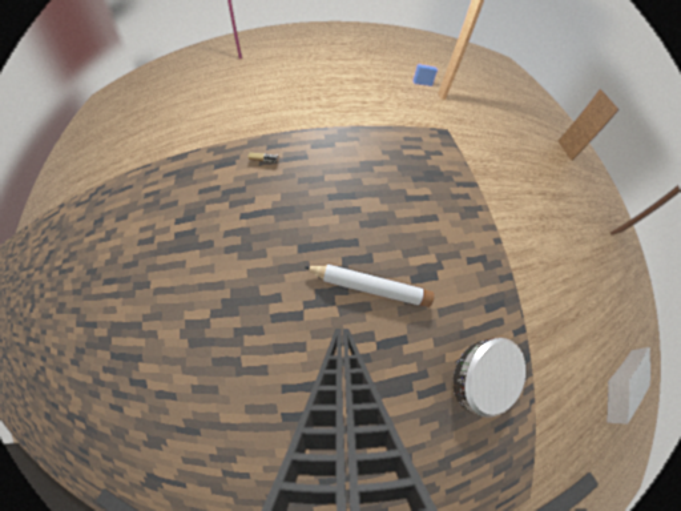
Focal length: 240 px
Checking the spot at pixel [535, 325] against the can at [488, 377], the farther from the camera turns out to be the spot at pixel [535, 325].
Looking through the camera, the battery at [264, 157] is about 29.2 cm away.
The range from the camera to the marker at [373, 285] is 23.0 cm.
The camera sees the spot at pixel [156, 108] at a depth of 162.2 cm.
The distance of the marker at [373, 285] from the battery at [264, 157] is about 21.8 cm.
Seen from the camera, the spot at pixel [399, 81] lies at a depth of 180.5 cm.
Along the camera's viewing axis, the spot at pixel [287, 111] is 153.8 cm out.
